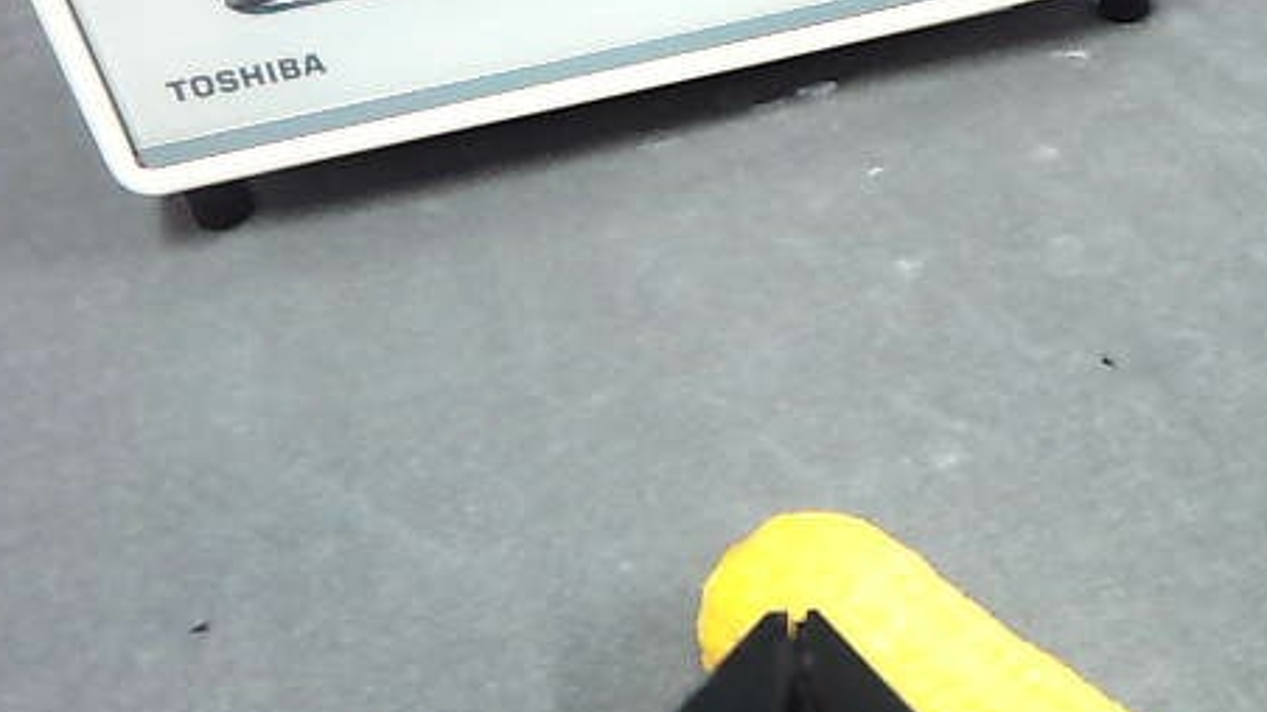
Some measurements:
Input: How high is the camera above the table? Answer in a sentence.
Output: The camera is at 206 mm.
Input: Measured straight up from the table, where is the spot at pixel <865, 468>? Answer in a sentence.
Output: Its height is 0 mm.
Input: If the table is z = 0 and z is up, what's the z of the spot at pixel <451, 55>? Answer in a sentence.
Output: Its height is 49 mm.
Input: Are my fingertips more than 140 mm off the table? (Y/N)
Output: N
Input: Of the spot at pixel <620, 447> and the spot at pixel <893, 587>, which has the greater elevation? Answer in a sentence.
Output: The spot at pixel <893, 587> is higher.
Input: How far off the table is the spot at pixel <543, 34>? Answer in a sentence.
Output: It's 50 mm up.
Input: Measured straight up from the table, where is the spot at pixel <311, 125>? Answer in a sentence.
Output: Its height is 37 mm.
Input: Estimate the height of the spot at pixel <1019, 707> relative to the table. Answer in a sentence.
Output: It's 46 mm up.
